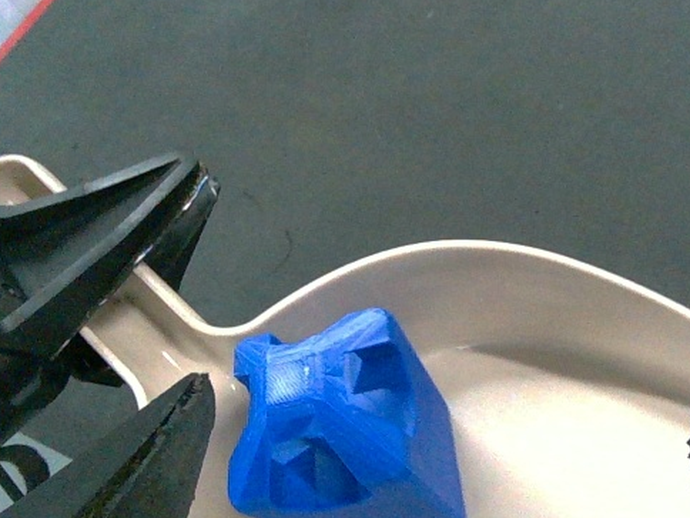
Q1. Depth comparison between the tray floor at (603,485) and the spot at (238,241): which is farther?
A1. The spot at (238,241).

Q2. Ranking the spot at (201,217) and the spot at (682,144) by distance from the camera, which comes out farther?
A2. The spot at (682,144).

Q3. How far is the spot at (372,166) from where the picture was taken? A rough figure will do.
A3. About 47 centimeters.

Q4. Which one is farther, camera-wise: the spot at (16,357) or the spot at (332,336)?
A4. The spot at (16,357).

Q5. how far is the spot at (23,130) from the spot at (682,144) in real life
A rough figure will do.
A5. About 74 centimeters.

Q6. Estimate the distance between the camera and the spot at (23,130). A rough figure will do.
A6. About 75 centimeters.

